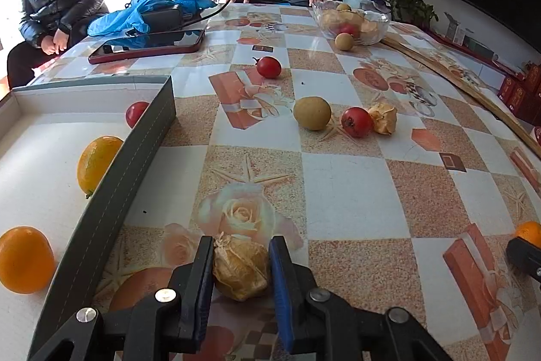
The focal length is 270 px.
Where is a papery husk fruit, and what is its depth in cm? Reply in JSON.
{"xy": [242, 269], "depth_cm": 9.9}
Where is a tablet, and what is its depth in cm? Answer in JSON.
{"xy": [148, 45], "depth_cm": 30.7}
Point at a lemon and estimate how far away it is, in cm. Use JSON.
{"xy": [97, 163], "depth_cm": 12.8}
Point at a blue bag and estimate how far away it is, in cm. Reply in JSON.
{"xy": [142, 7], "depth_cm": 33.7}
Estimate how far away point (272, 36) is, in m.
0.331
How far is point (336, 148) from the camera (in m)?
0.177
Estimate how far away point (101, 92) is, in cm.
19.5
